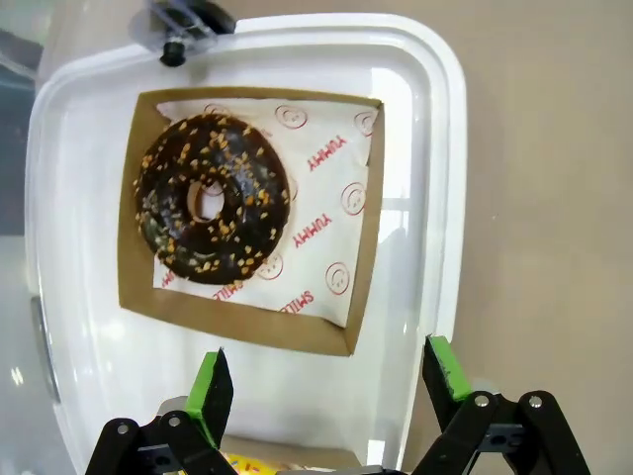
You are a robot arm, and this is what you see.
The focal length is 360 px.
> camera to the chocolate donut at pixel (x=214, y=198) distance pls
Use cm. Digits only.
20.0
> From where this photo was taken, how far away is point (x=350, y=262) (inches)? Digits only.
7.9
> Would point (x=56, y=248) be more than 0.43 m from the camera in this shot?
No
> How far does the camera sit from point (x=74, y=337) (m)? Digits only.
0.241
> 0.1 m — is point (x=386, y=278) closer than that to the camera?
No
